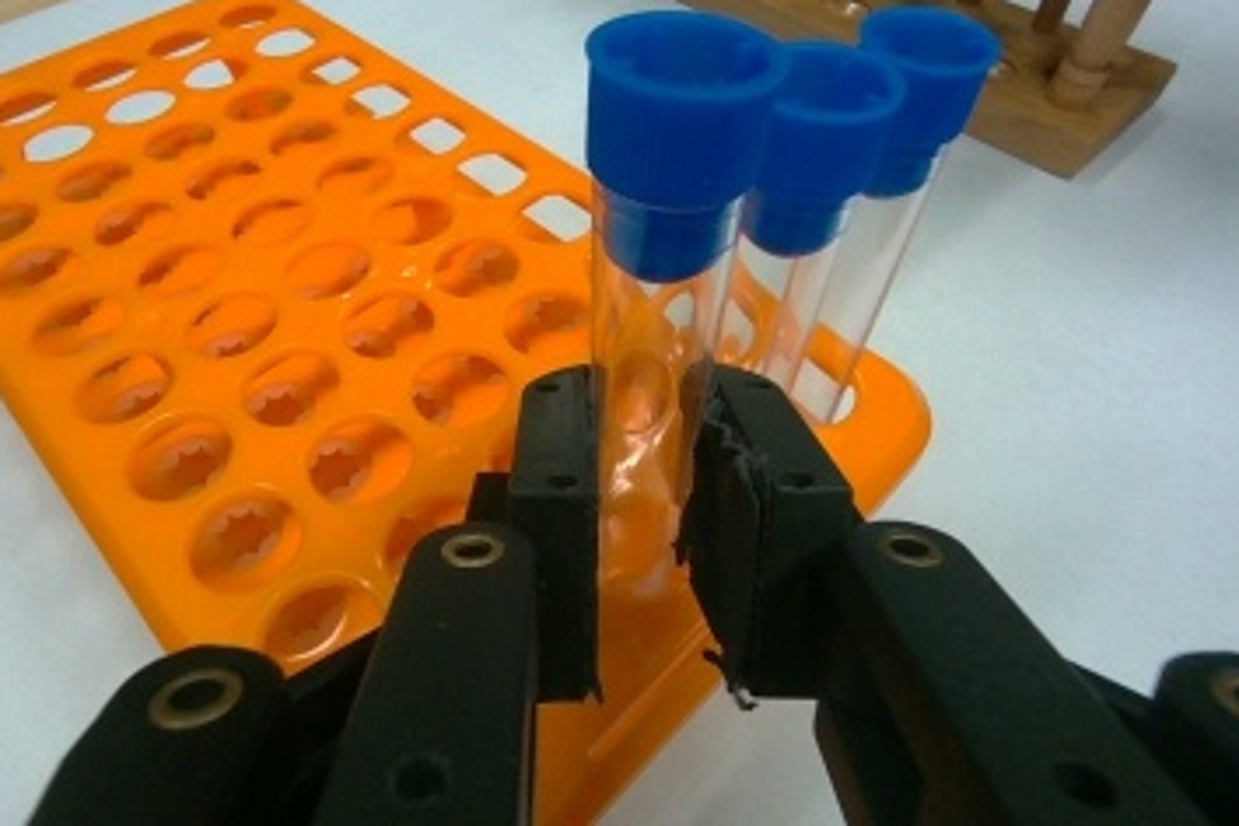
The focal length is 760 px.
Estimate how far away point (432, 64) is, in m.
0.301
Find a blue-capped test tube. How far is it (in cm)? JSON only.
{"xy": [684, 64], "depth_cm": 5.8}
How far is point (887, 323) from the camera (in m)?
0.214
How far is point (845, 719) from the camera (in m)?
0.073
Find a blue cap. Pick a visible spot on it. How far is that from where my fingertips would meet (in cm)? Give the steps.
Where the fingertips would meet: pixel (638, 458), depth: about 11.4 cm
Blue cap: pixel (838, 99), depth: about 8.1 cm
Forward = object depth - fingertip depth = 8.1 - 11.4 = -3.3 cm
Right of the fingertips: about 1.9 cm
Down from the fingertips: about -4.0 cm
Total distance = sqrt(forward^2 + right^2 + down^2) = sqrt((-3.3)^2 + 1.9^2 + (-4.0)^2) = 5.5 cm
